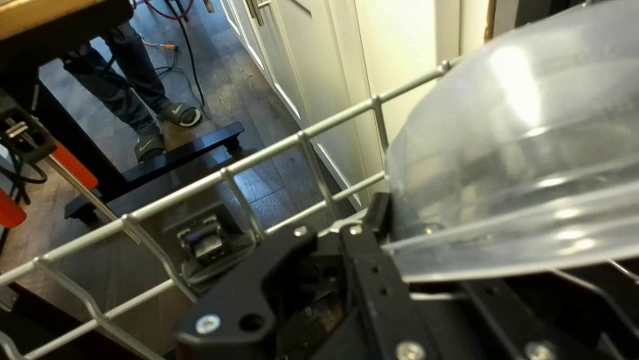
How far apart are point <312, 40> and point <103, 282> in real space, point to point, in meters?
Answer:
0.971m.
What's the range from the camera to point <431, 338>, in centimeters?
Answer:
7.2cm.
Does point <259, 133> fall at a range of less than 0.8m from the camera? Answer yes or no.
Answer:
No.
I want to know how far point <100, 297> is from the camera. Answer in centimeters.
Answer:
105.5cm.
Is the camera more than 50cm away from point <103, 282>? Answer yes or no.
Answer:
Yes.
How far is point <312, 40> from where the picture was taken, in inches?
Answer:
22.9in.
